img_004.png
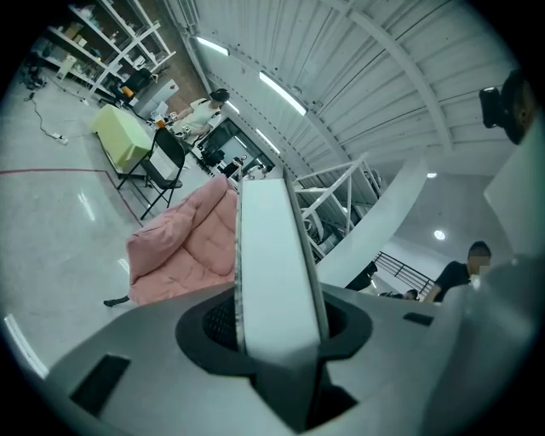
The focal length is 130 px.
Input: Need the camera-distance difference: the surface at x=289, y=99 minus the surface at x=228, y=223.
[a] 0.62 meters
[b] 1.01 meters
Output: b
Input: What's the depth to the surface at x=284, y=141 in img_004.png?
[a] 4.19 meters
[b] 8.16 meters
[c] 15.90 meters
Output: a
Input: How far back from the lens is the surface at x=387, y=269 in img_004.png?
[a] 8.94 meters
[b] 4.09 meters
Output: b
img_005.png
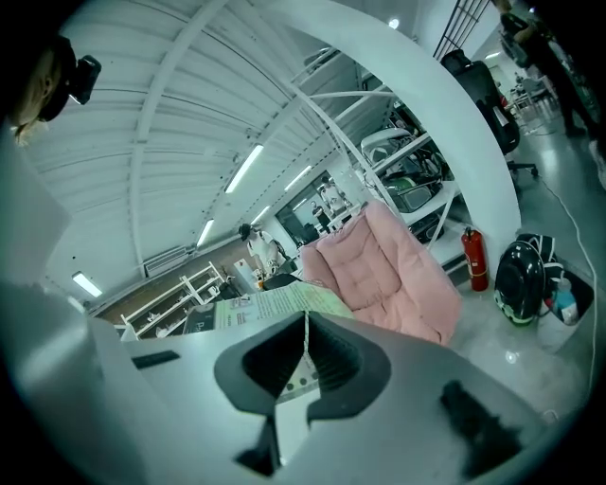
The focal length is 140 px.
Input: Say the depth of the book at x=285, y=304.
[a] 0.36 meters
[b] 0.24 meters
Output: b
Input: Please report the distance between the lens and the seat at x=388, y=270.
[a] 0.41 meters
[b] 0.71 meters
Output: b
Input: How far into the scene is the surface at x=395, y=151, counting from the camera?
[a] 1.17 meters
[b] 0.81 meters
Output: b
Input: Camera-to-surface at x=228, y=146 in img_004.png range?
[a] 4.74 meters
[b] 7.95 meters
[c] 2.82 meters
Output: a
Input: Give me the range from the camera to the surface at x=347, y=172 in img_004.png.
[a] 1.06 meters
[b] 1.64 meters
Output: a
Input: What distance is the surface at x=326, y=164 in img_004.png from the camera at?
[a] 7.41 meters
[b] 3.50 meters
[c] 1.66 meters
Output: b
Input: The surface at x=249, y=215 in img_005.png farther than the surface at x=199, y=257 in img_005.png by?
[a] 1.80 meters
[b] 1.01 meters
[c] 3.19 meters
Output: b
